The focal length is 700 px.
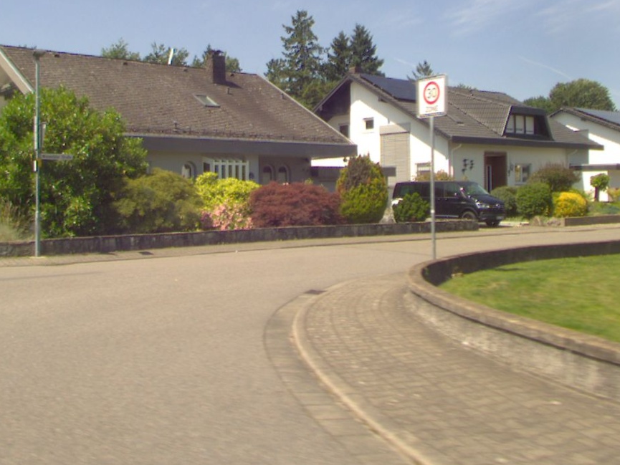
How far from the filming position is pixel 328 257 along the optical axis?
17054 mm

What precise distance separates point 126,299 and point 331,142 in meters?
21.9

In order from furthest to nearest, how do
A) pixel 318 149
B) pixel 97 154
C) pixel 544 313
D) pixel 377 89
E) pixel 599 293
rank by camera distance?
pixel 377 89 → pixel 318 149 → pixel 97 154 → pixel 599 293 → pixel 544 313

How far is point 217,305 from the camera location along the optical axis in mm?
9673

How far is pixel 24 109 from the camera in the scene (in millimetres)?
20495

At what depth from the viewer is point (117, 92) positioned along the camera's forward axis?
2724 centimetres

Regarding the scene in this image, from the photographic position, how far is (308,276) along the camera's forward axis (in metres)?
13.4

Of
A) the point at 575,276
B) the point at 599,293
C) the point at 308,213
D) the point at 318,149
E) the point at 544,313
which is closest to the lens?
the point at 544,313

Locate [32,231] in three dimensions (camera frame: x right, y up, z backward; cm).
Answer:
(-791, 2, -1953)

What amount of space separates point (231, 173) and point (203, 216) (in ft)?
15.5

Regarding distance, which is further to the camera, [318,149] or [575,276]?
[318,149]

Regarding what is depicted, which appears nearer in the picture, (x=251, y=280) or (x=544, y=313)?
(x=544, y=313)

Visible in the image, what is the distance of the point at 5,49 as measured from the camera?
2697 centimetres

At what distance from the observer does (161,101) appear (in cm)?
2812

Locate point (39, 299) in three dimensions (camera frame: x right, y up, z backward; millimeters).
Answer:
(-3912, -943, -9981)

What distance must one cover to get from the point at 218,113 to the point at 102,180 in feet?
32.4

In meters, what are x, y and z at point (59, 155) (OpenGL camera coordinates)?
(-6.49, 1.91, -17.72)

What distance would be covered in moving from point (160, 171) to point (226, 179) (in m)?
4.76

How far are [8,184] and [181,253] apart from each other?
532cm

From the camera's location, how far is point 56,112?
2100 centimetres

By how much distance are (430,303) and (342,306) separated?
76.8 inches

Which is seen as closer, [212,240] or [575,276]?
[575,276]

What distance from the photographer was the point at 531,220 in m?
32.0
